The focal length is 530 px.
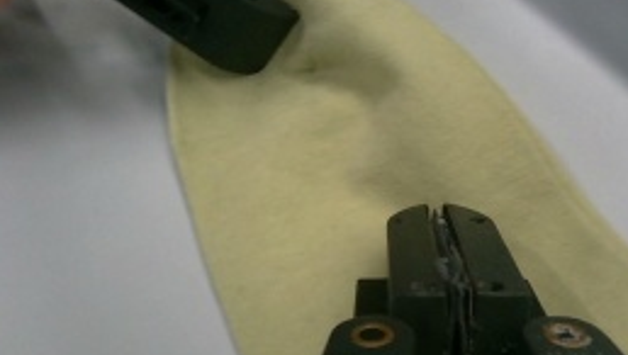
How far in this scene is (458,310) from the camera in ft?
0.229

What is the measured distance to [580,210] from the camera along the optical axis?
0.093 m

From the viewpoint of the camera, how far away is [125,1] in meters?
0.133

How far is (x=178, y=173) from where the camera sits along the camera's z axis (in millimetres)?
147

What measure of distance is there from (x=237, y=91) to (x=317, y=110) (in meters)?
0.028

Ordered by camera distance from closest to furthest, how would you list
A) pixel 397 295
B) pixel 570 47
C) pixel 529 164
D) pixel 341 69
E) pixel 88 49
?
pixel 397 295, pixel 529 164, pixel 341 69, pixel 570 47, pixel 88 49

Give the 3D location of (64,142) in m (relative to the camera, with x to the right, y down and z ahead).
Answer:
(-0.069, -0.009, 0.160)

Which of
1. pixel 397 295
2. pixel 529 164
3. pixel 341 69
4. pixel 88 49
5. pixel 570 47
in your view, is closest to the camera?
pixel 397 295

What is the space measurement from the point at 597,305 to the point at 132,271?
103 mm

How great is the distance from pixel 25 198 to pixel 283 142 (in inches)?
2.96

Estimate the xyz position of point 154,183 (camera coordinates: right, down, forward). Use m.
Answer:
(-0.041, 0.002, 0.146)

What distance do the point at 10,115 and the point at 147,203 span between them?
0.058 m

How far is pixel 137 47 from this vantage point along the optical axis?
17.8 cm

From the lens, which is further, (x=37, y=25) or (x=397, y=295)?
(x=37, y=25)

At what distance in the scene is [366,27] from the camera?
0.108 m

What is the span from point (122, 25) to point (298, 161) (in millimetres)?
99

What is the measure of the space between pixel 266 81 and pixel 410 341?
0.086m

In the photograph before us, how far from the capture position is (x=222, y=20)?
0.427 feet

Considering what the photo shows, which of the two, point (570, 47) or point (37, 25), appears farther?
point (37, 25)

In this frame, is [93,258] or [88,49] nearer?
[93,258]

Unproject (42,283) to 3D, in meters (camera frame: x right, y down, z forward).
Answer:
(-0.064, 0.026, 0.135)

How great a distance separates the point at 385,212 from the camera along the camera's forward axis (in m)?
0.103

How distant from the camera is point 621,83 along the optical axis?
0.447ft
